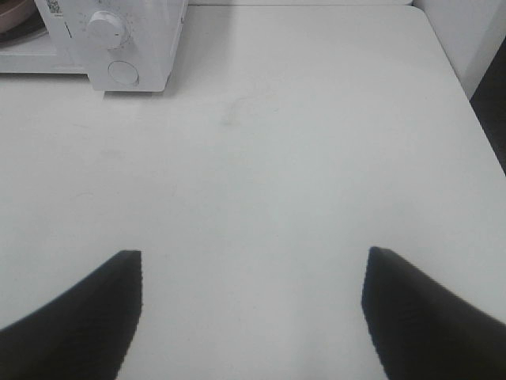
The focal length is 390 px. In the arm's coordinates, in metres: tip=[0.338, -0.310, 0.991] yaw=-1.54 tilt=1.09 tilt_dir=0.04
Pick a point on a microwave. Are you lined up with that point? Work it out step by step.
Microwave: pixel (120, 43)
Going straight down, the gripper lands: below the image
Gap right in the image ≈ -0.140 m
Gap up in the image ≈ 0.345 m
Image right, in the arm's axes = (cos(yaw), sin(yaw)) = (cos(-1.54), sin(-1.54)) = (0.031, -1.000)
Image up, in the arm's axes = (-sin(yaw), cos(yaw)) = (1.000, 0.031)
Move = gap right × image right + gap up × image up = -0.140 × (0.031, -1.000) + 0.345 × (1.000, 0.031) = (0.341, 0.151) m
Goal = tip + move = (0.338, -0.310) + (0.341, 0.151) = (0.679, -0.159) m
Distance to move = √(0.341² + 0.151²) = 0.373 m
Lined up (within 0.02 m)? 0.373 ≥ 0.02, so no
